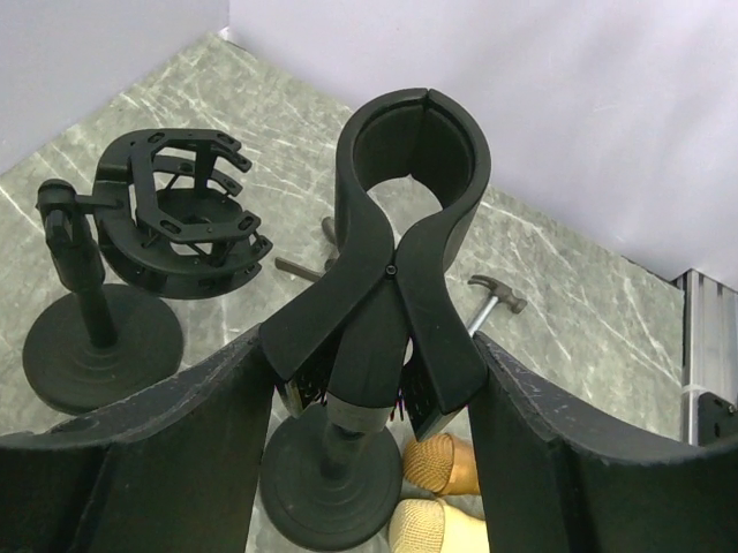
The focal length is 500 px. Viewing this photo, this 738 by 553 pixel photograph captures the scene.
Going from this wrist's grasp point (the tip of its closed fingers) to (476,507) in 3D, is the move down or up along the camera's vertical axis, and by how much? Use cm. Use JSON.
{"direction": "down", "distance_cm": 17.3}

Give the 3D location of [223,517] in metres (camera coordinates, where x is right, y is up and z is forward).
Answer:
(-0.029, -0.047, 0.098)

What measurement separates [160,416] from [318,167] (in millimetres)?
510

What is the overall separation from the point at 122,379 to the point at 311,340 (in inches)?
12.53

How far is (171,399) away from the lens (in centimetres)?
9.1

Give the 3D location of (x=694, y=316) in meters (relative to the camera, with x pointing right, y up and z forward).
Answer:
(0.414, -0.050, 0.607)

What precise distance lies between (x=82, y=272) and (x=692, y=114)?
0.585 meters

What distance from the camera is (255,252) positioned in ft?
0.922

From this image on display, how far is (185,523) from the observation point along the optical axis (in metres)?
0.080

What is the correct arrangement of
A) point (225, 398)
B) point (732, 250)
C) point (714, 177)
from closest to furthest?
1. point (225, 398)
2. point (714, 177)
3. point (732, 250)

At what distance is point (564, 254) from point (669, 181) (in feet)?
0.490

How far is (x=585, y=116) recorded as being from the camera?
0.564m

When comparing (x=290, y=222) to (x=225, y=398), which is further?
(x=290, y=222)

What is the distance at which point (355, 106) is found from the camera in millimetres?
681

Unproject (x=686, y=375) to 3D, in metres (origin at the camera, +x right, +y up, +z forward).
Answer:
(0.368, -0.114, 0.554)

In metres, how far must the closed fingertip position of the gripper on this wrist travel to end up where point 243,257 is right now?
0.146

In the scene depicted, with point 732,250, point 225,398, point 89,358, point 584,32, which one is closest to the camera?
point 225,398

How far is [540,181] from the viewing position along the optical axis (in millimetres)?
647

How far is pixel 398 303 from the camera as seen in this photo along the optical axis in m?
0.125

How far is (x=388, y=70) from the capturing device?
626 mm

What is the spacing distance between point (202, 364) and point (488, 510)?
0.072 metres

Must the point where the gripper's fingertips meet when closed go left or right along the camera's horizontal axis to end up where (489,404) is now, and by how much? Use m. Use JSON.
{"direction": "right", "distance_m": 0.026}

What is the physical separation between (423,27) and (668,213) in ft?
1.247

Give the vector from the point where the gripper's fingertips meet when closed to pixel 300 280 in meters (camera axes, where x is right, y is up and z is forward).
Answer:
(-0.067, 0.015, 0.333)

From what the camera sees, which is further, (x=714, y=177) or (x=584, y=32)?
(x=714, y=177)

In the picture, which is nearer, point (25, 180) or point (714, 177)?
point (25, 180)

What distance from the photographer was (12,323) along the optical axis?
395 millimetres
